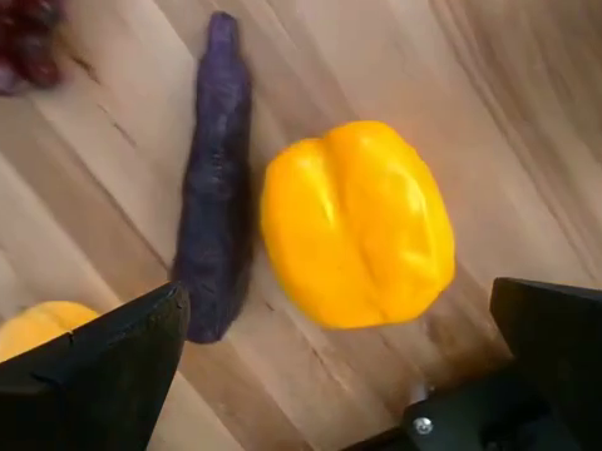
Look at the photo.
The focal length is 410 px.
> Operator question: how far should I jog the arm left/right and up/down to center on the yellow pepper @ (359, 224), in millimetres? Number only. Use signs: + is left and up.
[-9, 6]
